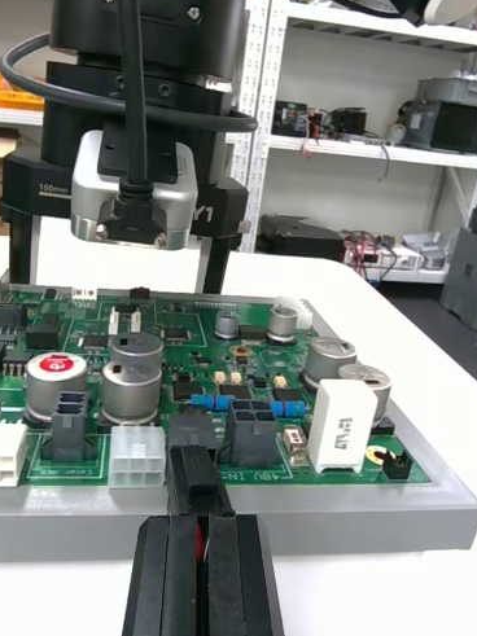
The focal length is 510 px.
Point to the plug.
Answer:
(195,478)

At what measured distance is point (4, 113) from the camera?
215.8 cm

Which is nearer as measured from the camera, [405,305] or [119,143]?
[119,143]

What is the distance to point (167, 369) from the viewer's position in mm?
208

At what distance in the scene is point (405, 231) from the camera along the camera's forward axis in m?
3.115

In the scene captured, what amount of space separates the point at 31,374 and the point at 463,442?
0.405 metres

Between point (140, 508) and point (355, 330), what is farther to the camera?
point (355, 330)

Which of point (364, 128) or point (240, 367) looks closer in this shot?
point (240, 367)

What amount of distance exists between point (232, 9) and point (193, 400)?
0.165m

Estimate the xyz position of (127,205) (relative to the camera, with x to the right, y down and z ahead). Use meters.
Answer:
(-0.033, -0.034, 0.151)

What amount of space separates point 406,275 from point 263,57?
1.403 m

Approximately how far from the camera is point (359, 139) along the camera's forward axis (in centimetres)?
274.4

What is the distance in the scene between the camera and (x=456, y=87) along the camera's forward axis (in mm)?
2559

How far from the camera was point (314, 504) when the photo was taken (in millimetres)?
147

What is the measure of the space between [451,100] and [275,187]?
3.260 ft

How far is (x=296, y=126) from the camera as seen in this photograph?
2495 mm

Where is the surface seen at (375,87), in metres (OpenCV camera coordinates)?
(0.772, -1.308, 2.856)

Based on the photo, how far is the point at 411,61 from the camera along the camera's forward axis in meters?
2.823
